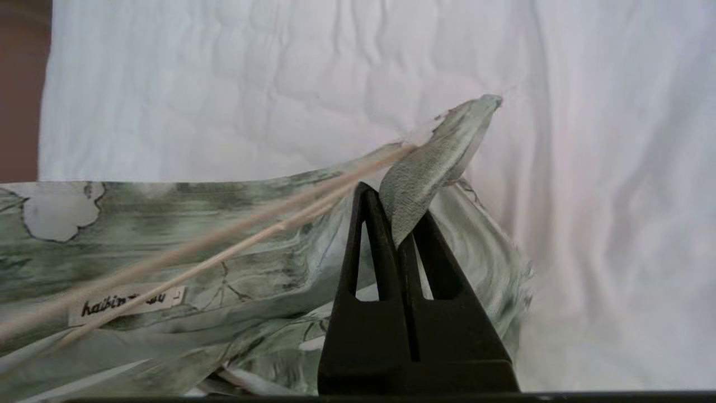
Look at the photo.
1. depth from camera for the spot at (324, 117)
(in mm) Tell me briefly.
Depth: 395 millimeters.
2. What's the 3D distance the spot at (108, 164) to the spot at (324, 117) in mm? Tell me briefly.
About 445 millimeters, straight-line.
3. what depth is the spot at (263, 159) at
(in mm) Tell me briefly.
Maybe 448 millimeters.
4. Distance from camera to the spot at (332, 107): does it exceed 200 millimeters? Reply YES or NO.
YES
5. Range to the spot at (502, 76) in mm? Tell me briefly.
291 millimeters.
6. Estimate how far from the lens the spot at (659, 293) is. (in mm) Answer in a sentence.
Its depth is about 268 millimeters.
